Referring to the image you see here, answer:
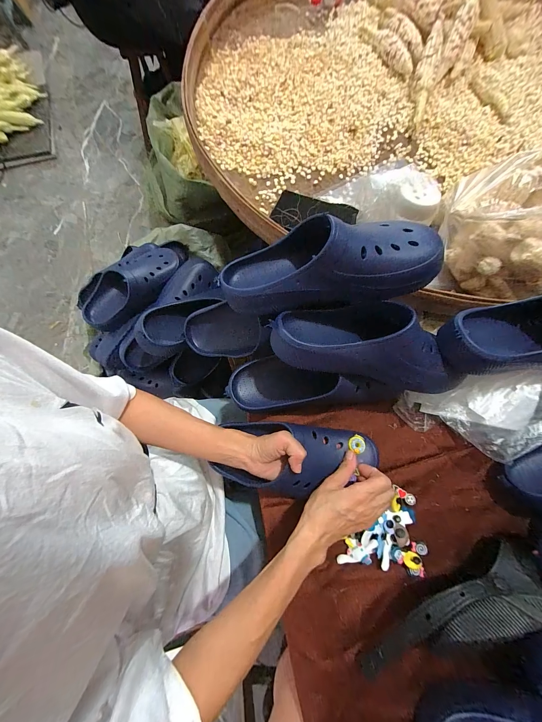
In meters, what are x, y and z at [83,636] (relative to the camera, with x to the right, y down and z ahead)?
(-0.137, 0.202, 0.198)

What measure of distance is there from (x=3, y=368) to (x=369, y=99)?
2.960 ft

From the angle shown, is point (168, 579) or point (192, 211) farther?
point (192, 211)

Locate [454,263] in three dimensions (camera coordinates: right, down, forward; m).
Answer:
(0.321, -0.171, 0.473)

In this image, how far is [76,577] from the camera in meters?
0.19

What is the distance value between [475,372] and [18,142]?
281.3cm

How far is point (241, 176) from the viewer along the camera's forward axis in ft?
1.98

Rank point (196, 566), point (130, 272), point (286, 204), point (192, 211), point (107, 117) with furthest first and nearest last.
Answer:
point (107, 117) → point (192, 211) → point (130, 272) → point (286, 204) → point (196, 566)

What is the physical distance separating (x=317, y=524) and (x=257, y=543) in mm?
248

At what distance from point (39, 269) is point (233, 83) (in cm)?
136.2

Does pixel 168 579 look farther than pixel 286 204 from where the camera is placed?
No

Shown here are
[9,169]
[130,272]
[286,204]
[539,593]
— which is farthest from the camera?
[9,169]

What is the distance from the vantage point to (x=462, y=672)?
0.35m

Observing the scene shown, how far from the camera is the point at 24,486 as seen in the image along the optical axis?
0.18 metres

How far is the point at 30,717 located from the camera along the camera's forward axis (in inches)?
6.54

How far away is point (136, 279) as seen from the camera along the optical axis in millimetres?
629

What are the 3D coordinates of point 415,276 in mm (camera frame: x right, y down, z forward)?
(175, -102, 328)

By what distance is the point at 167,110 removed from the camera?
1220 mm

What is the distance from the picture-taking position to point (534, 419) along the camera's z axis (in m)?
0.41

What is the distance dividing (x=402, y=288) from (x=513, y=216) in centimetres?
21.0

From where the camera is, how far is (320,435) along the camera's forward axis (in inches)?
15.96

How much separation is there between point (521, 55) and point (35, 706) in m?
1.34
